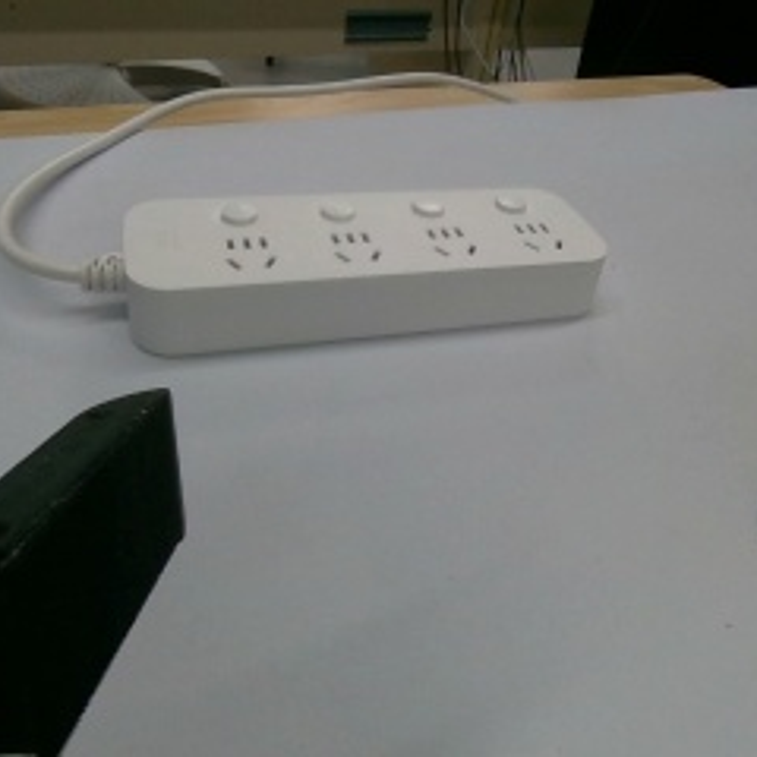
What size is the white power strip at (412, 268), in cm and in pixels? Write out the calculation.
True size ≈ 19.1 cm
Edge pixels: (128, 278), (601, 262)
Size in pixels = √((601 - 128)² + (278 - 262)²) = 473 px
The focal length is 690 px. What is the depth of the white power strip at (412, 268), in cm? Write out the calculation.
Distance from the camera = focal length × true size / size in pixels = 690 × 19.1 / 473 = 27.9 cm
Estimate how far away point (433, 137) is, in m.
0.448
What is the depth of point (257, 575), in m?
0.196
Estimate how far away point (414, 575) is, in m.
0.202
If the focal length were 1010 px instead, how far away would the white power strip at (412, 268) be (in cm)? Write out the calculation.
Distance from the camera = focal length × true size / size in pixels = 1010 × 19.1 / 473 = 40.8 cm
